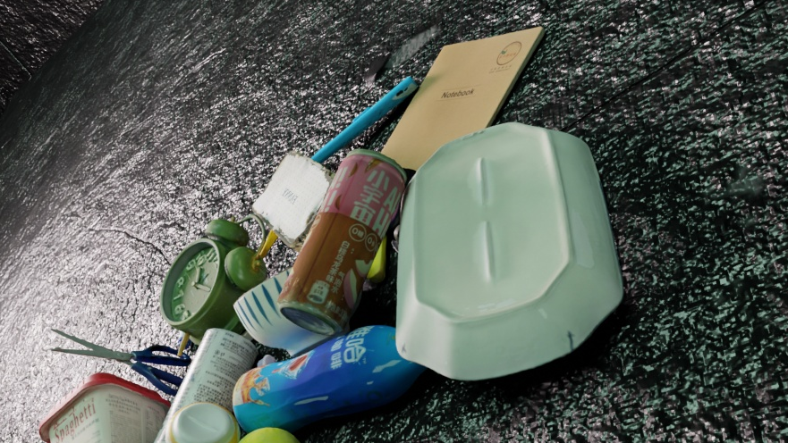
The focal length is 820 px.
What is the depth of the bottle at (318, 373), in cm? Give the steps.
Edge pixels: (242, 430), (416, 364)
True span ≈ 15.0 cm
Span in the image = √((416 − 242)² + (430 − 364)²) = 186 px
Depth = focal length × true span / span in the image = 820 × 15.0 / 186 = 66.1 cm
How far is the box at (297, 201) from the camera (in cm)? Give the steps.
Edge pixels: (322, 164), (278, 238)
True span ≈ 8.9 cm
Span in the image = √((322 − 278)² + (238 − 164)²) = 86 px
Depth = focal length × true span / span in the image = 820 × 8.9 / 86 = 84.9 cm
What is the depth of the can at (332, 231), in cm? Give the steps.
Edge pixels: (383, 155), (303, 328)
True span ≈ 15.5 cm
Span in the image = √((383 − 303)² + (328 − 155)²) = 191 px
Depth = focal length × true span / span in the image = 820 × 15.5 / 191 = 66.5 cm
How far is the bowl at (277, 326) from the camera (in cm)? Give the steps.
Edge pixels: (259, 284), (297, 354)
True span ≈ 7.2 cm
Span in the image = √((297 − 259)² + (354 − 284)²) = 80 px
Depth = focal length × true span / span in the image = 820 × 7.2 / 80 = 73.8 cm
